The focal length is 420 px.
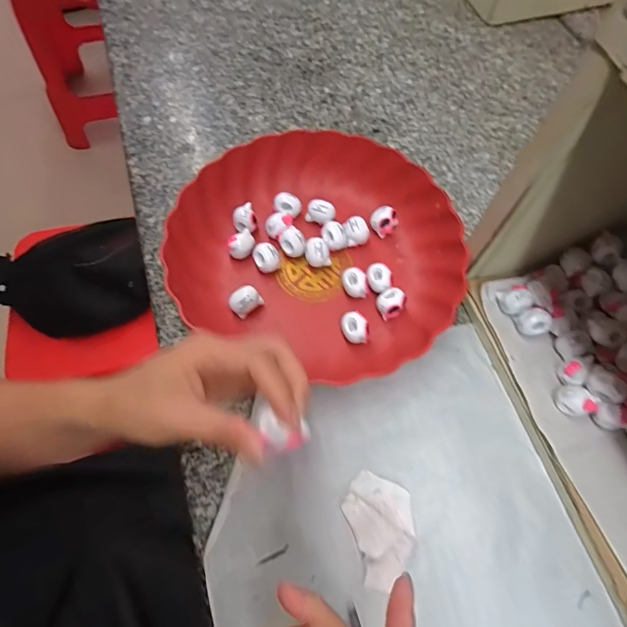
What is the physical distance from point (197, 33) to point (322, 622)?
63.8cm

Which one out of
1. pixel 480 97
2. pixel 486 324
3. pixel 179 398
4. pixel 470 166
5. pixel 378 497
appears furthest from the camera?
pixel 480 97

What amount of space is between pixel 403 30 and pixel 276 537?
62.0cm

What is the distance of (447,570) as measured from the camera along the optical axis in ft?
0.93

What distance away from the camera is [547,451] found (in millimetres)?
309

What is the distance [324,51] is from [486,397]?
1.531 ft

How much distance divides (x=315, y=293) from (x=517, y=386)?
0.595 feet

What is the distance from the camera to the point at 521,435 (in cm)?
32.1

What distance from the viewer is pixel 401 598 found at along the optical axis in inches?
7.50

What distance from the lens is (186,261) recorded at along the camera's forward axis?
0.35m

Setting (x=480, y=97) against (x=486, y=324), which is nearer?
(x=486, y=324)

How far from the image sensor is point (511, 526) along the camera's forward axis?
0.29m

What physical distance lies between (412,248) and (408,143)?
0.492 feet

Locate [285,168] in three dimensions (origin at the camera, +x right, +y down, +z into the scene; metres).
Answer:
(-0.027, -0.143, 0.413)

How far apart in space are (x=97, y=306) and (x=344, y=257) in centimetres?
43.5

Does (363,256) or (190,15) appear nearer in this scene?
(363,256)

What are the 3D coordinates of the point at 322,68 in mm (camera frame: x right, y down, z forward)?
(11, -306, 524)

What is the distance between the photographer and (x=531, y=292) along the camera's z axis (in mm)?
349

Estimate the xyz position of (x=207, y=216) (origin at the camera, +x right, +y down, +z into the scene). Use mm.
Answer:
(-96, -87, 378)

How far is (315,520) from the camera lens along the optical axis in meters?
0.29

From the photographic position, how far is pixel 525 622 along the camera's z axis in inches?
10.71

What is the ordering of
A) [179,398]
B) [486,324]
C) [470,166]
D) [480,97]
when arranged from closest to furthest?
[179,398]
[486,324]
[470,166]
[480,97]

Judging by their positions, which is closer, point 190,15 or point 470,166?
point 470,166
